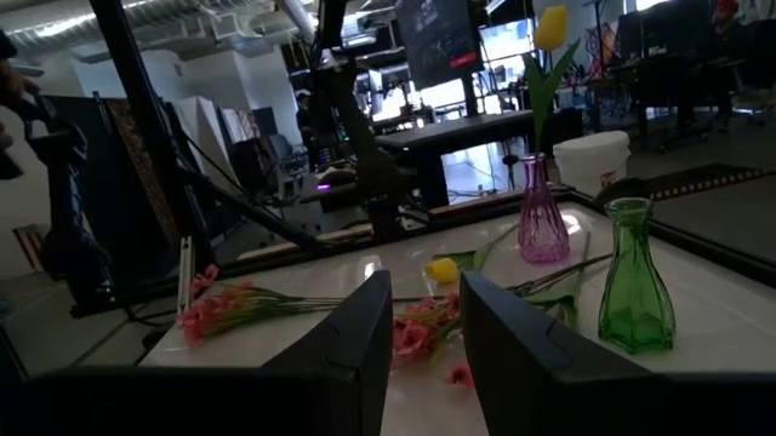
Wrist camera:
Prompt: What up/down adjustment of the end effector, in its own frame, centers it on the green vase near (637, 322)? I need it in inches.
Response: Down by 5.8in.

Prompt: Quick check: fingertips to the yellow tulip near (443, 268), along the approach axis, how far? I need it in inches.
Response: 15.4in.

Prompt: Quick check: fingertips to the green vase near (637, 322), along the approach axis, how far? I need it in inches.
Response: 7.6in.

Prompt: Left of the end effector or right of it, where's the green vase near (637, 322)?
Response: Right.

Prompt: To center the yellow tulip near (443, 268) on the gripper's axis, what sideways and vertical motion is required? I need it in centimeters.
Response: Right by 6.3cm, down by 19.7cm.

